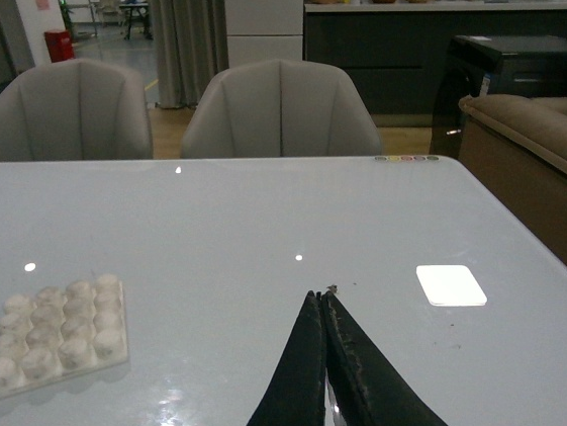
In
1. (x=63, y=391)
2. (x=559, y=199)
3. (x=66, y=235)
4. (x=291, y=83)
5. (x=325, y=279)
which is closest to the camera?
(x=63, y=391)

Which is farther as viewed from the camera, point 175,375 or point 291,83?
point 291,83

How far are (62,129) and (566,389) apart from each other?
42.80 inches

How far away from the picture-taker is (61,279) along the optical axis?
51.7cm

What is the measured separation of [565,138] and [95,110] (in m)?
1.30

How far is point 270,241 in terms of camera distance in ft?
1.98

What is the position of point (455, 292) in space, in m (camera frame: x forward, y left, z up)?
(0.503, -0.212, -0.099)

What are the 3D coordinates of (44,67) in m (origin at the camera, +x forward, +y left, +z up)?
(0.990, 0.604, 0.369)

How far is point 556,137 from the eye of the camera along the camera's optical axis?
1.21 m

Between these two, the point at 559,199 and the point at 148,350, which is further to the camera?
the point at 559,199

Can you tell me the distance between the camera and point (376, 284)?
51.8cm

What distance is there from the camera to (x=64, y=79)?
0.98 m

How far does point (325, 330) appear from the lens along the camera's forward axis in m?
0.08

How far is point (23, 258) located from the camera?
0.56m

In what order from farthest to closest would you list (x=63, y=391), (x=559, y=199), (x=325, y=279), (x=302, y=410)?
(x=559, y=199) > (x=325, y=279) > (x=63, y=391) > (x=302, y=410)

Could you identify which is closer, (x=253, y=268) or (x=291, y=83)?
(x=253, y=268)

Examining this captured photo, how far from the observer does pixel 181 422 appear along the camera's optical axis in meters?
0.35

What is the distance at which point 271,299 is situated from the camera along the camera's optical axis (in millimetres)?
493

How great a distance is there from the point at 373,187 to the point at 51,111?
31.73 inches

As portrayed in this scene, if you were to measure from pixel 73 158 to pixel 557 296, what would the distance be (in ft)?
3.40

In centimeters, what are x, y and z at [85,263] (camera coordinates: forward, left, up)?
(55.0, 27.5, -7.0)

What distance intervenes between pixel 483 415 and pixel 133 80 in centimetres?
96.6

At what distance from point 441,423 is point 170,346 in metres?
0.40
